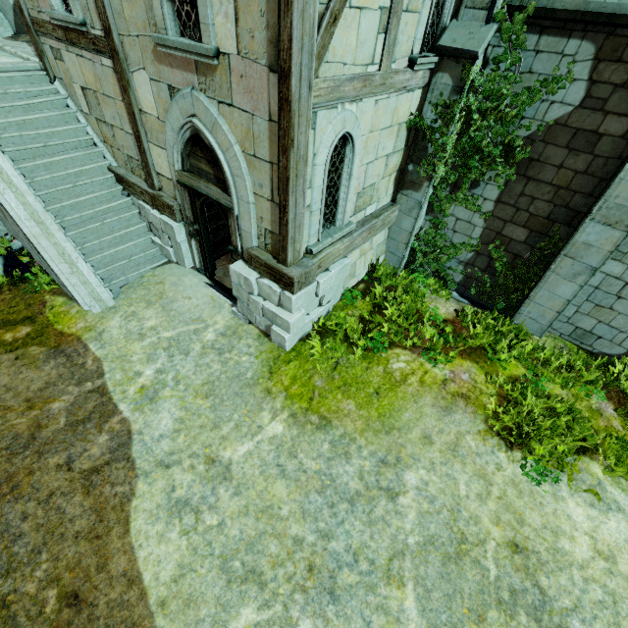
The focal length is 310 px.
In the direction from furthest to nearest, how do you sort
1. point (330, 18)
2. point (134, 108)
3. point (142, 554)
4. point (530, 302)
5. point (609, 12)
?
point (530, 302) → point (134, 108) → point (609, 12) → point (142, 554) → point (330, 18)

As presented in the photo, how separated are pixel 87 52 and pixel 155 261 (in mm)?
4445

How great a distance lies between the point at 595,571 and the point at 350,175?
23.4ft

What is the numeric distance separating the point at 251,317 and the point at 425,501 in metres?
4.70

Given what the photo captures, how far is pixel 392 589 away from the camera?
4.18 metres

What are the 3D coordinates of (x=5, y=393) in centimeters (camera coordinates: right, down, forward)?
(-559, 145, 569)

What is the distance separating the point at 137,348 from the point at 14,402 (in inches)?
82.6

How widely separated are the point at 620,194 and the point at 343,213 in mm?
4775

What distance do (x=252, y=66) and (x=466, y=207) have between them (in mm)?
5586

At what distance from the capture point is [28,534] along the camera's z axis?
4.30 m

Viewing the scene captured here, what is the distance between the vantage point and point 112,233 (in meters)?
7.95

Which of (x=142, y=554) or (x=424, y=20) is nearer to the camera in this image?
(x=142, y=554)

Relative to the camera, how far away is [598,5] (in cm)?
490

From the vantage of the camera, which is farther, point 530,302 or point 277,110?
point 530,302

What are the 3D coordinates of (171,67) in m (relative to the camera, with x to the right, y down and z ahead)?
(-2.34, -4.04, 5.14)

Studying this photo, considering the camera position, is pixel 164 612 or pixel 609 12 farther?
pixel 609 12

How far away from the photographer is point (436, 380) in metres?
6.25

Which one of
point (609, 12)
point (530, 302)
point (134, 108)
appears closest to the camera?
point (609, 12)

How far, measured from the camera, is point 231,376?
248 inches

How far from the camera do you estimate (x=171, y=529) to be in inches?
175

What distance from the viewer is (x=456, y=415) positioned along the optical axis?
5.83m

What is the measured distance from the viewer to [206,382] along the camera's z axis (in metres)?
6.17

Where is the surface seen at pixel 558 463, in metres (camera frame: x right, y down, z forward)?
(4.08, 2.50, 5.24)
